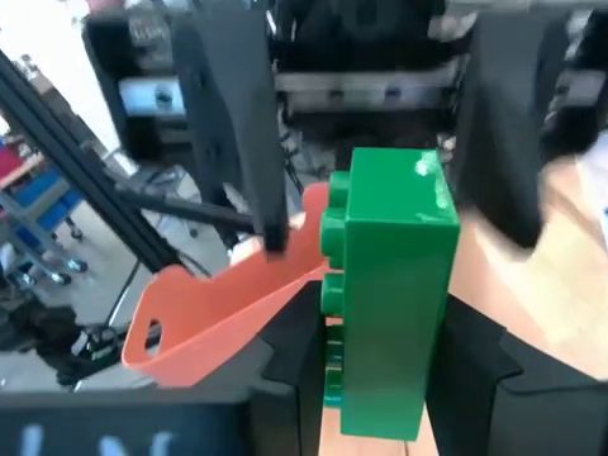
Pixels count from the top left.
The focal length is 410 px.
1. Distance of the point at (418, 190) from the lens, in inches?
3.0 in.
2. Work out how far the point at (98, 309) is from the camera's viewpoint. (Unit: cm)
302.2 cm.
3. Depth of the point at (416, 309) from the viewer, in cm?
7.7 cm.
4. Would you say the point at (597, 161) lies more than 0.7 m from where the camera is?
No.
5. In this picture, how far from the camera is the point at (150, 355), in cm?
48.3 cm.
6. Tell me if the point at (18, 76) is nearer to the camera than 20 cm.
No.
